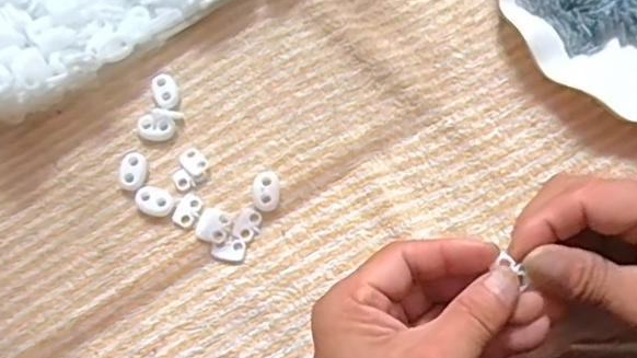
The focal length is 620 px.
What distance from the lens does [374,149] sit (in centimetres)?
35.8

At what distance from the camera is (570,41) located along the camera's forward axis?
14.21 inches

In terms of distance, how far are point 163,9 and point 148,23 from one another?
0.043 ft

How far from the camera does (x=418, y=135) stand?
1.182 feet

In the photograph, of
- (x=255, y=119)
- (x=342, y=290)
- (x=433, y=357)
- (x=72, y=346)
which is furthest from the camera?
(x=255, y=119)

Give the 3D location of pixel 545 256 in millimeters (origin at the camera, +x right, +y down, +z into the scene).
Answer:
(99, 34, 277)

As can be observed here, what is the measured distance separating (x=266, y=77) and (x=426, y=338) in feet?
0.63

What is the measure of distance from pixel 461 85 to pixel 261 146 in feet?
0.40

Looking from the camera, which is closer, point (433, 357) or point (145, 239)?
point (433, 357)

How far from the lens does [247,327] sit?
0.33 m

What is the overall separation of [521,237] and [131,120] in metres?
0.23

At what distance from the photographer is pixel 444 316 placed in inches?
10.40

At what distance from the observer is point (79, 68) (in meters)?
0.35

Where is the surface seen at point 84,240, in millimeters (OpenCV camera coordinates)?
(-133, 35, 349)

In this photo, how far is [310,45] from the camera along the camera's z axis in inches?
15.06

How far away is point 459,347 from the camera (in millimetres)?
253

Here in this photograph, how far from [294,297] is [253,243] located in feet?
0.12

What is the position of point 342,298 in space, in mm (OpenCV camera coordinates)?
(10, 52, 272)

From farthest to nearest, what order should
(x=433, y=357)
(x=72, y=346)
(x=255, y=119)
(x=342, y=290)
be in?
(x=255, y=119) → (x=72, y=346) → (x=342, y=290) → (x=433, y=357)

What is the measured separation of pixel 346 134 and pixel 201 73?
0.318 ft

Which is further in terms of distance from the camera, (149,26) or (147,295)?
(149,26)

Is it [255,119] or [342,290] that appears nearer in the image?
[342,290]

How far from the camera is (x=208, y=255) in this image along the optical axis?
13.45 inches
